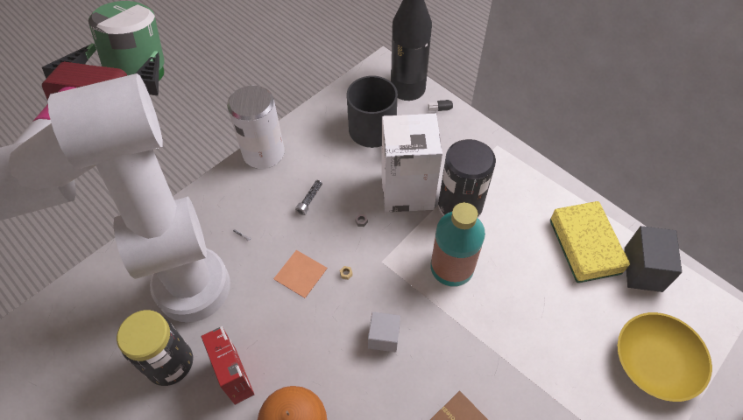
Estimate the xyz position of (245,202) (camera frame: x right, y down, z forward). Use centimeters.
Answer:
(-18.9, -1.1, 89.2)

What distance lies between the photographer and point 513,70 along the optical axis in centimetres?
138.2

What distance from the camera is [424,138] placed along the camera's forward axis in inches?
30.67

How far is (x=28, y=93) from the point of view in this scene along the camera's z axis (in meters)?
1.914

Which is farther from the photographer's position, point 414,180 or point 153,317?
point 414,180

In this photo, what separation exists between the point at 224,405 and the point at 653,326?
0.554 m

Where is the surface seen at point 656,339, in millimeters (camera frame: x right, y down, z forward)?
(369, 168, 769)

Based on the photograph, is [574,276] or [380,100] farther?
[380,100]

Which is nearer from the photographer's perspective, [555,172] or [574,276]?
[574,276]

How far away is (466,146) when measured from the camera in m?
0.791

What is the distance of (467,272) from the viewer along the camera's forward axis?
0.786 m

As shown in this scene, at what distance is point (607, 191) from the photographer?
4.603 ft

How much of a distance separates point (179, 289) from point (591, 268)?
53.9 centimetres

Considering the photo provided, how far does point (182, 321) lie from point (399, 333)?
287 mm

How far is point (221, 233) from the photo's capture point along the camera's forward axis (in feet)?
2.835

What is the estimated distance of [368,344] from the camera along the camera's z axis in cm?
75.6

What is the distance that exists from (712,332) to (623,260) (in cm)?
14.4

